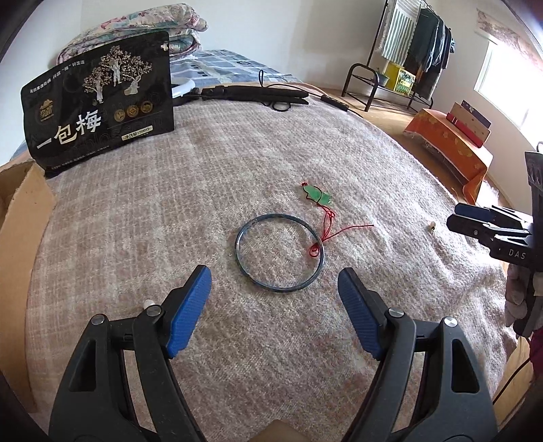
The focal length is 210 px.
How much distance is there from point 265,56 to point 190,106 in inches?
57.22

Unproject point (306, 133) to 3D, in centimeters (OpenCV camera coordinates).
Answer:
(5.1, -12.3, 30.1)

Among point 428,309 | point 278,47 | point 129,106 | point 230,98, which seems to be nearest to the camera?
point 428,309

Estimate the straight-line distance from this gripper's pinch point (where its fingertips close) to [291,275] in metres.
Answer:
0.027

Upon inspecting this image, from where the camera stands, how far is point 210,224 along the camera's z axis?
0.169m

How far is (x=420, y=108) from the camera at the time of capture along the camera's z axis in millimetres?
2200

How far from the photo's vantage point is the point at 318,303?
0.140 m

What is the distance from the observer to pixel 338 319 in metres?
0.133

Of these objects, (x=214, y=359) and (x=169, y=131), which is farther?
(x=169, y=131)

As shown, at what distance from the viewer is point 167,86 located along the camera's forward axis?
8.42 inches

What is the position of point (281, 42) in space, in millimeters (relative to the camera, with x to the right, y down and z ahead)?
(74, -1370, 1253)

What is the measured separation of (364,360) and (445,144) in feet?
5.289

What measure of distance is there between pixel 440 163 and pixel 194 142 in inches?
67.48

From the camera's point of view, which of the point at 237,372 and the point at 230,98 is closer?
the point at 237,372

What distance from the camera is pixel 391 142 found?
0.342 metres

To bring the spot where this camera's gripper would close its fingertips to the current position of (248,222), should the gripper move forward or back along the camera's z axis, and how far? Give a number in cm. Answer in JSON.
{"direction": "forward", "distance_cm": 4.7}

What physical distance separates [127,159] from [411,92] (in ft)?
8.933

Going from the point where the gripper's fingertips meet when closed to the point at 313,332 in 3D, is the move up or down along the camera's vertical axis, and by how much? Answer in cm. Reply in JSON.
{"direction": "down", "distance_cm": 4.6}

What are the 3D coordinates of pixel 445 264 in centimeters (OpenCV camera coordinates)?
(20.6, 6.0, 18.0)

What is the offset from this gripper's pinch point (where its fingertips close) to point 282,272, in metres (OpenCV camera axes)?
(0.007, 0.008, 0.021)

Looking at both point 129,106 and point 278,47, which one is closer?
point 129,106

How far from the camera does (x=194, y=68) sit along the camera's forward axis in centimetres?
62.2

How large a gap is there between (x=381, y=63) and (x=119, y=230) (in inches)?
91.70

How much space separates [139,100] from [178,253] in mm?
212

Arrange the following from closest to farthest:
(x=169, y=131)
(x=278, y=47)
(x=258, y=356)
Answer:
1. (x=258, y=356)
2. (x=169, y=131)
3. (x=278, y=47)

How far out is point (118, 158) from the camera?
20.8 centimetres

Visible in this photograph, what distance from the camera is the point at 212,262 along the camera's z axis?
0.148 m
